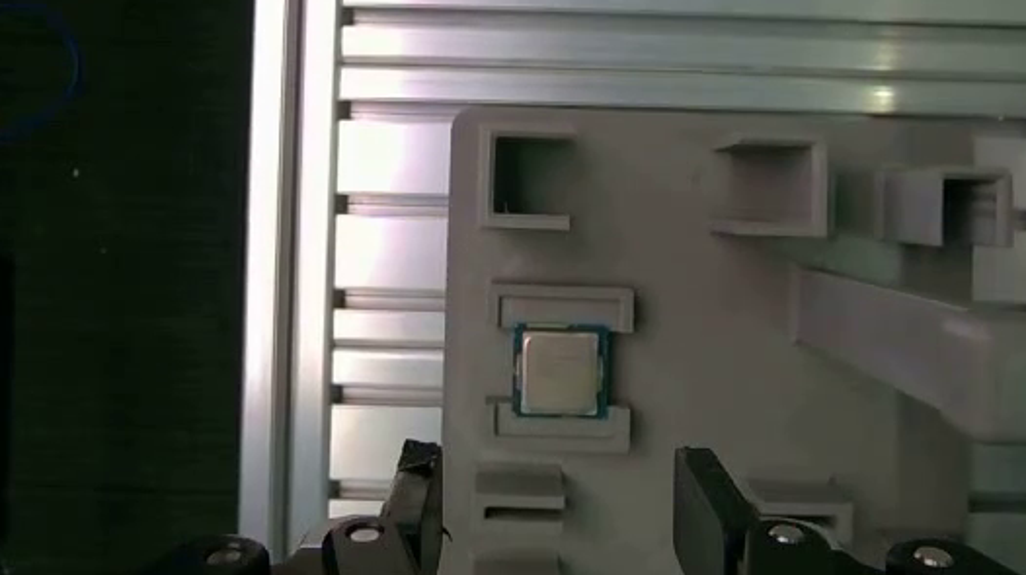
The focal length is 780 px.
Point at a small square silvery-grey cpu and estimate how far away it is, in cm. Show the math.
Position in the image: (560, 363)
Endpoints: (515, 371), (605, 371)
Apparent span = 605 − 515 = 90 px
Physical span ≈ 3.5 cm
Distance from the camera = focal length × physical span / apparent span = 780 × 3.5 / 90 = 30.3 cm
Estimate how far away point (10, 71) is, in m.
1.195
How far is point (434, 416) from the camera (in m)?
0.323
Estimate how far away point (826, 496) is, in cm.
30.2
